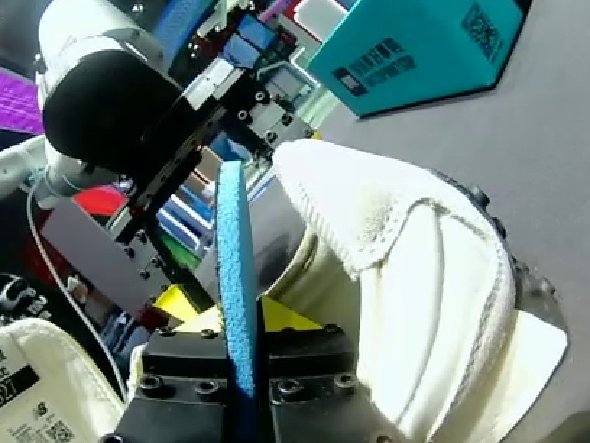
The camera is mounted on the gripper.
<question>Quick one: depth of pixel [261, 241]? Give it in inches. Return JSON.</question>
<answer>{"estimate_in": 21.7}</answer>
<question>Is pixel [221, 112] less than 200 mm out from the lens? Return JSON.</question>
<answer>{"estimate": true}</answer>
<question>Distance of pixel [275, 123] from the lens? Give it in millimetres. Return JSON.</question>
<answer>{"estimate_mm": 152}</answer>
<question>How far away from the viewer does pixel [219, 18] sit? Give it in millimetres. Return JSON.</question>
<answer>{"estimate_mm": 6250}</answer>
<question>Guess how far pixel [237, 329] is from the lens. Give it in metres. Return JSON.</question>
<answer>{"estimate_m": 0.078}</answer>
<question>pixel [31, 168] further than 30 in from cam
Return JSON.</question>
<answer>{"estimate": false}</answer>
